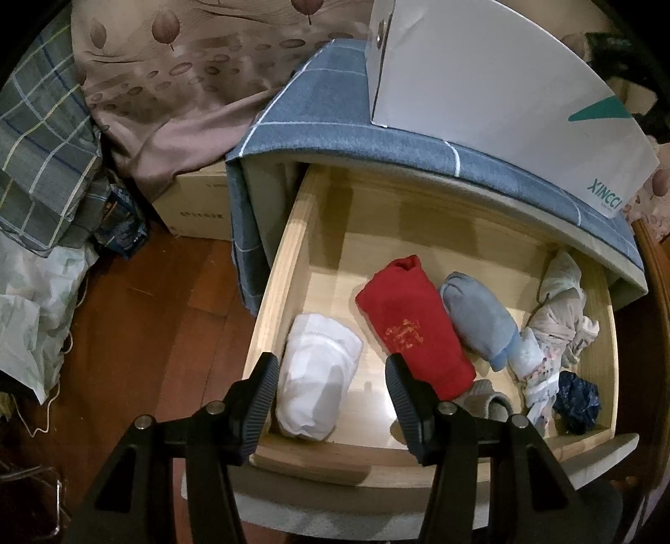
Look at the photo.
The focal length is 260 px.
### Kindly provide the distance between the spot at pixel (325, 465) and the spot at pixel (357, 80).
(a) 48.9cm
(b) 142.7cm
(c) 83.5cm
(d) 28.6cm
(d) 28.6cm

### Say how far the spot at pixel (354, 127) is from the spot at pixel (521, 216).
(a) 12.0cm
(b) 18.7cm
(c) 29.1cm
(a) 12.0cm

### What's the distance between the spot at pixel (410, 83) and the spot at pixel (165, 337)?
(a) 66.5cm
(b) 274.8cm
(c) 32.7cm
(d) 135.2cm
(a) 66.5cm

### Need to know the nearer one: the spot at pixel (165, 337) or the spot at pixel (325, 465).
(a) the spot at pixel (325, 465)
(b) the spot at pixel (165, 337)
(a) the spot at pixel (325, 465)

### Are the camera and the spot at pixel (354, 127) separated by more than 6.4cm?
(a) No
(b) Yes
(b) Yes

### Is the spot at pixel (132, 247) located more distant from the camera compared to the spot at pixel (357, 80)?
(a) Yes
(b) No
(a) Yes

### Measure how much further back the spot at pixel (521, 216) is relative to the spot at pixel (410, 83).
2.3cm

